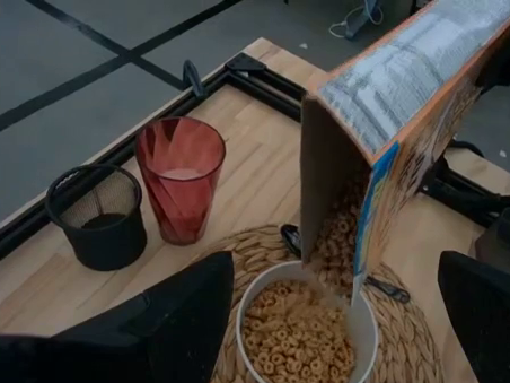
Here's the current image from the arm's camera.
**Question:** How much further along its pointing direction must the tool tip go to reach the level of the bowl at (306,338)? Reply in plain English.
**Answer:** The approach-axis offset between the TCP and the bowl at (306,338) is 226 millimetres.

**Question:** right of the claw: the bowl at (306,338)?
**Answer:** no

